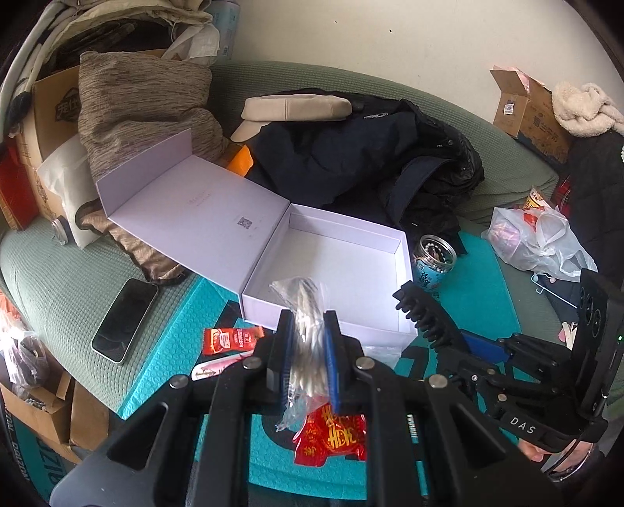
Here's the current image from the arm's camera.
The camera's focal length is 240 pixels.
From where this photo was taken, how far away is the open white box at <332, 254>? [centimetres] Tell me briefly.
The open white box at <332, 254> lies at roughly 43.1 centimetres from the camera.
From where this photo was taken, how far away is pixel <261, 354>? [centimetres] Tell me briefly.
Pixel <261, 354> lies at roughly 8.7 centimetres from the camera.
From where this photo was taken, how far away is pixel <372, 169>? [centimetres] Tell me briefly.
Pixel <372, 169> lies at roughly 38.8 centimetres from the camera.
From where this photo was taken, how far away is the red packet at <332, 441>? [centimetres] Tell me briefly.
The red packet at <332, 441> lies at roughly 18.5 centimetres from the camera.
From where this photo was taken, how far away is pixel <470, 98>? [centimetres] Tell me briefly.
Pixel <470, 98> lies at roughly 55.6 centimetres from the camera.
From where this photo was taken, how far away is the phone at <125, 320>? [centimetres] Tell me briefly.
The phone at <125, 320> lies at roughly 26.8 centimetres from the camera.
